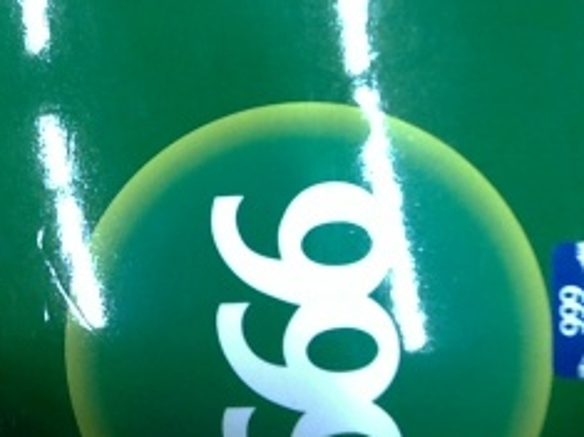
please estimate depth for the spot at (147, 279)
I need it in inches.
2.5 inches
camera to the spot at (542, 63) distance pls
I need it in inches.
2.7 inches
What's the z-distance of the spot at (38, 122) from the camera? I need it in inches.
2.5 inches
For this image, determine the depth of the spot at (453, 36). I need it in inches.
2.6 inches
How far off is the spot at (103, 386) from the spot at (38, 122)? I need it in inches.
1.3 inches
Can you tell how far the spot at (36, 425) is from the camera? I need it in inches.
2.6 inches
